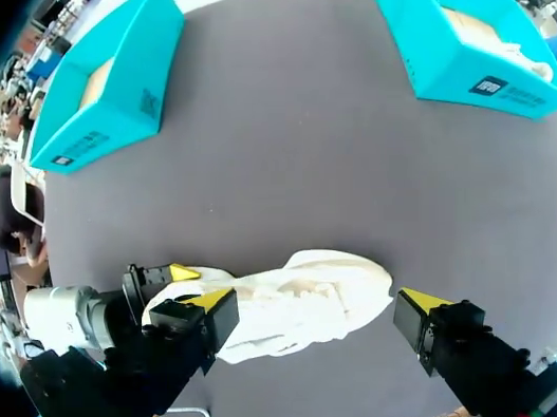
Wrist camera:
Query: From where this photo was taken, how far away is point (356, 311)? Report lengths in m. A rough figure will do. Answer in a sentence.
Result: The camera is 0.20 m from point (356, 311).
Query: depth check: point (474, 220) vs point (279, 375), which is farther
Answer in a sentence.
Result: That would be point (279, 375).
Query: Point (456, 71) is how far from the camera? Report lengths in m. A rough figure will do. Answer in a sentence.
Result: I'd estimate 0.17 m.
Query: Estimate how far from the lens point (159, 167) is. Report lengths in m. A rough figure will do. Answer in a sentence.
Result: It's roughly 0.31 m from the lens.
Query: How far does point (503, 149) lie from the point of view of this shot? Report lengths in m. A rough figure will do. Tell me briefly.
Result: About 0.23 m.
